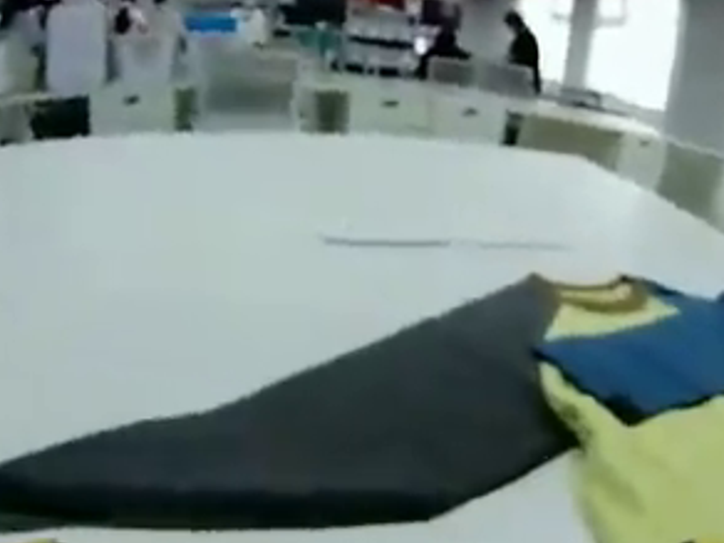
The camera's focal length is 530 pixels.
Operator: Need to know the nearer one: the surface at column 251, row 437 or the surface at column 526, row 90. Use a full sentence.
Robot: The surface at column 251, row 437 and the surface at column 526, row 90 differ in depth, and the closer of them is the surface at column 251, row 437.
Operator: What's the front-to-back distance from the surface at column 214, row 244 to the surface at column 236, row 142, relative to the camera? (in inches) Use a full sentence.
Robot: The surface at column 236, row 142 is more remote from the camera than the surface at column 214, row 244 by 17.1 inches.
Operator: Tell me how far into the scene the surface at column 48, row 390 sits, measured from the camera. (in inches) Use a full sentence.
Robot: The distance between the lens and the surface at column 48, row 390 is 10.4 inches.
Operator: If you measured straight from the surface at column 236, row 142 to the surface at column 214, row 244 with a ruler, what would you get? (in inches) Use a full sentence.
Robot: Between the surface at column 236, row 142 and the surface at column 214, row 244, the distance is 19.3 inches.
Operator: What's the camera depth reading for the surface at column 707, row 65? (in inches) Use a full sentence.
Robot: The image puts the surface at column 707, row 65 at a depth of 141.5 inches.
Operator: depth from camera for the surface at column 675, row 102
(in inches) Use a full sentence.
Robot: The camera's distance to the surface at column 675, row 102 comes out to 158.4 inches.
